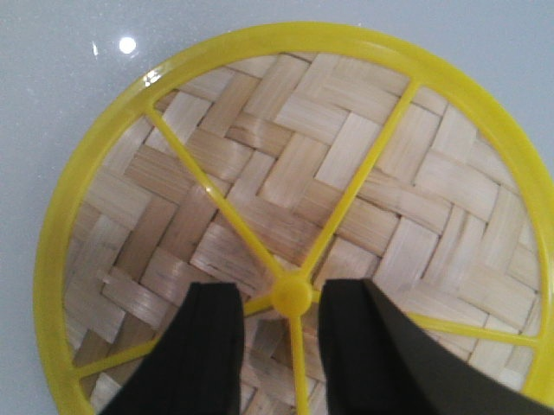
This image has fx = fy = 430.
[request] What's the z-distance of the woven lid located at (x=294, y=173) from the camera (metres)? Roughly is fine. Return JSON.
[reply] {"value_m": 0.16}
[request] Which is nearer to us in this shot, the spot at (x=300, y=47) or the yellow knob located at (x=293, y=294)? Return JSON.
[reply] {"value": "yellow knob located at (x=293, y=294)"}
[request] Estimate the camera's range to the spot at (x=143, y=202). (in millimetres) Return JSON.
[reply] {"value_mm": 169}
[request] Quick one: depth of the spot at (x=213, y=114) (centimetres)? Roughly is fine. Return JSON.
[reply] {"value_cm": 17}
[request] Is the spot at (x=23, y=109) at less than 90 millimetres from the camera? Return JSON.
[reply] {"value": false}
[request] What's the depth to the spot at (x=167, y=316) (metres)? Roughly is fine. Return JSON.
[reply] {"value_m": 0.16}
